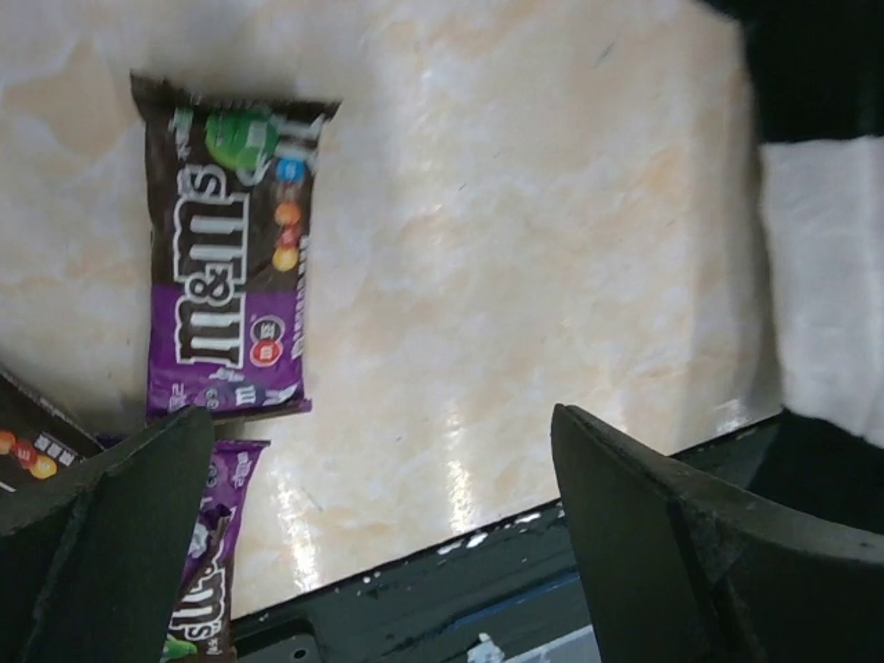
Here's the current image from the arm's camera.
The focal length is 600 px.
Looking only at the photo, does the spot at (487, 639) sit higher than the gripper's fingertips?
No

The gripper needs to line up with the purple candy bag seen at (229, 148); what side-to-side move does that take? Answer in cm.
Left: 4.6 centimeters

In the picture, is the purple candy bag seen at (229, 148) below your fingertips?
No

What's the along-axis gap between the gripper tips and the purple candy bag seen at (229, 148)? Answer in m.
0.079 meters

